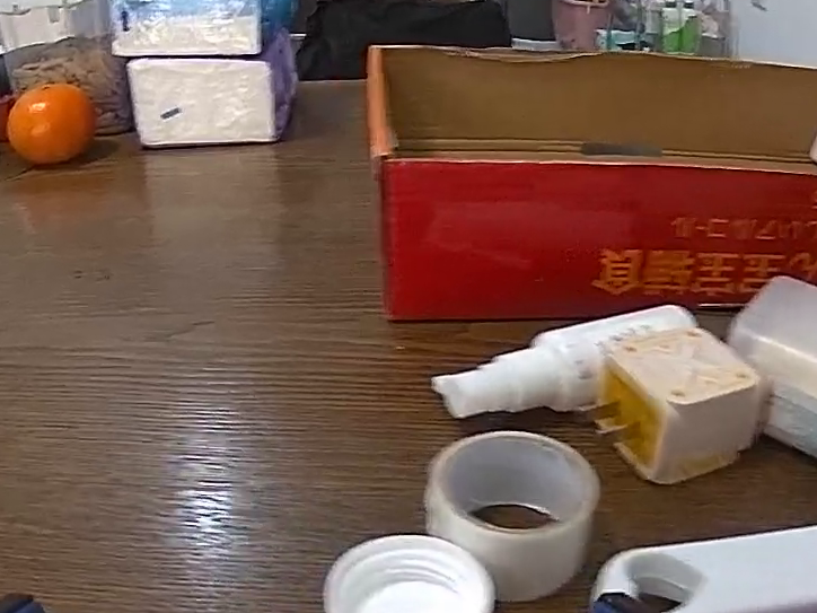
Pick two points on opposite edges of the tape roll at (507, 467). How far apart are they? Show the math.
Real size ≈ 4.5 cm
Edges: (426, 499), (591, 532)
Size in the image = √((591 − 426)² + (532 − 499)²) = 168 px
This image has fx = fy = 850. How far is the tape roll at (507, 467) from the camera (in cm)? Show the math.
Distance from the camera = focal length × real size / size in the image = 850 × 4.5 / 168 = 22.8 cm
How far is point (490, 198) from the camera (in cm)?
31.0
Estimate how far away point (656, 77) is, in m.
0.487
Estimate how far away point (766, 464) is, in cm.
26.0
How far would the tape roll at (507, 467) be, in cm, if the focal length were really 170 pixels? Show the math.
Distance from the camera = focal length × real size / size in the image = 170 × 4.5 / 168 = 4.6 cm
